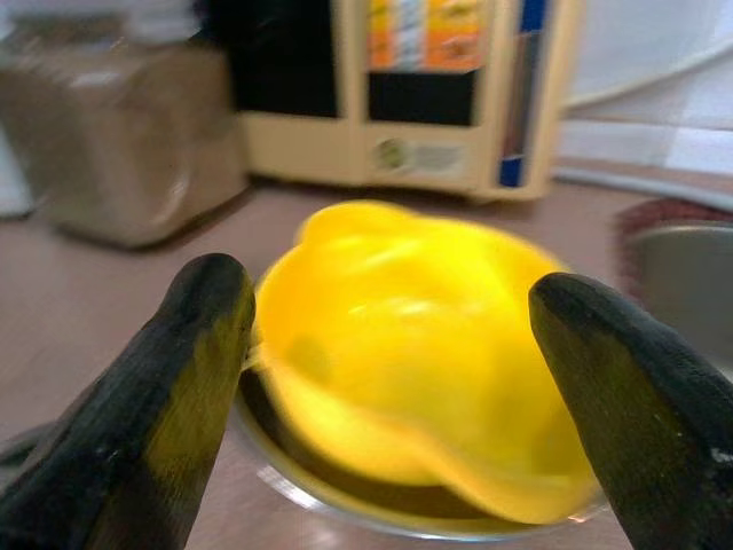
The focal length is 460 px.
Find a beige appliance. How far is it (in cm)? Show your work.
Position in the image: (431, 94)
Edges: (237, 99), (560, 99)
Size in the image = 560 - 237 = 323 px
Real size ≈ 20.9 cm
Depth = focal length * real size / size in the image = 460 * 20.9 / 323 = 29.8 cm
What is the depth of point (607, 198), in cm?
34.5
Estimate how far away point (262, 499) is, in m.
0.155
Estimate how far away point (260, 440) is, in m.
0.139
